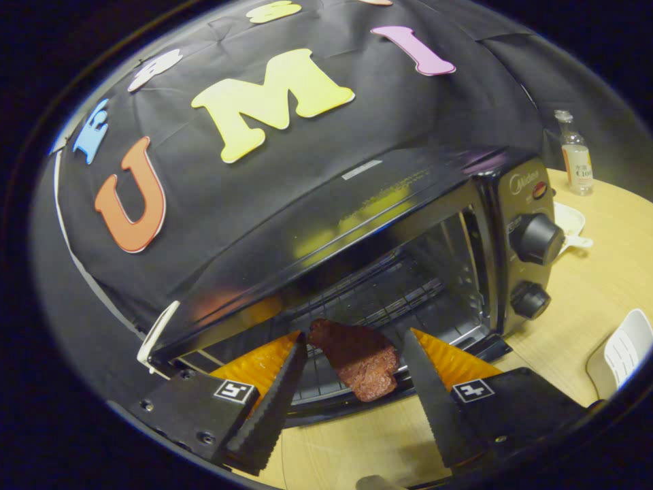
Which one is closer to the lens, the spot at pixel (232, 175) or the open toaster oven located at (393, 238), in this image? open toaster oven located at (393, 238)
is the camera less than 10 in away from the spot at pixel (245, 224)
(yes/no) no
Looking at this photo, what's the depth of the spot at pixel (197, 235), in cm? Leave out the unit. 47.6
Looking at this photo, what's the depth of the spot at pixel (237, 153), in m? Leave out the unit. 0.440
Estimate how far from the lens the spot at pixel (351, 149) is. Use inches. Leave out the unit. 17.9
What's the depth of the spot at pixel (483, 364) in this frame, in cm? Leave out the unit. 7.0
